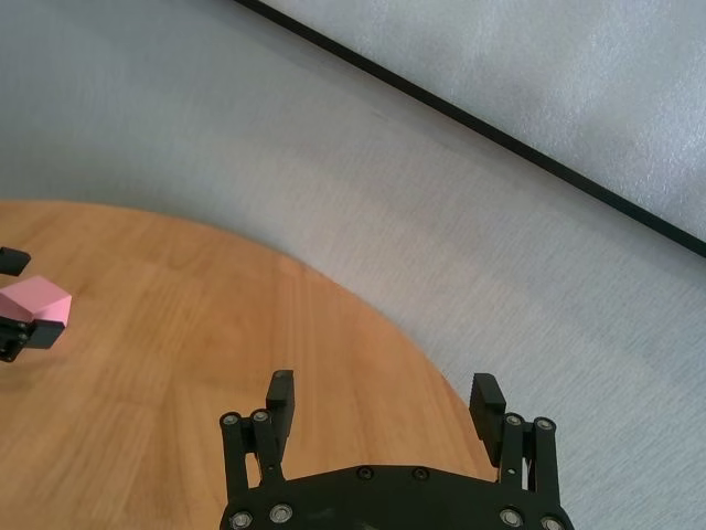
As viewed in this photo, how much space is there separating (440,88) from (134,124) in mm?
420

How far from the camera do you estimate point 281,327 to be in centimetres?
43.6

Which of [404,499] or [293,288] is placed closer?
[404,499]

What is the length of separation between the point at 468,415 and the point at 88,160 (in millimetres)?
625

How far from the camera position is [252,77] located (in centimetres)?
50.9

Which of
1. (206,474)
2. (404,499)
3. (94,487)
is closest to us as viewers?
(404,499)

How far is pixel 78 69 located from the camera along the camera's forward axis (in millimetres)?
591

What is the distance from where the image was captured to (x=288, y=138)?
51.8 centimetres

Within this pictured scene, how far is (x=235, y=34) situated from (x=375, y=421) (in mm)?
448

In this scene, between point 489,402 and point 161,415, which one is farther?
point 161,415

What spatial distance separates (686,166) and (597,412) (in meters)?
0.279

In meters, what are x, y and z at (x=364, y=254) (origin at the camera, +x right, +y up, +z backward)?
(0.014, 0.016, -0.530)

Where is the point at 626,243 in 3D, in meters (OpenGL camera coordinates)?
(0.270, 0.024, -0.428)

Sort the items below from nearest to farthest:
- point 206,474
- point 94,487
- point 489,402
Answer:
point 489,402, point 94,487, point 206,474

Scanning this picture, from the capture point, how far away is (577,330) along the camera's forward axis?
470 millimetres

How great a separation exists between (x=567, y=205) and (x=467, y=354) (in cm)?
20.5

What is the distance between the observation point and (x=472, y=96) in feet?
1.359

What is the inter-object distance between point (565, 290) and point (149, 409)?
408 millimetres

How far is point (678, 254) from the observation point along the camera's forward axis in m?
0.415

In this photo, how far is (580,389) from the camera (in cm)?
48.9

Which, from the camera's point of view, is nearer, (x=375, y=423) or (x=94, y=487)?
(x=94, y=487)

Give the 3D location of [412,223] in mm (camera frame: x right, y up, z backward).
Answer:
(67, 50, -498)

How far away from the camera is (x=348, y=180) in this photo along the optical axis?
1.668ft
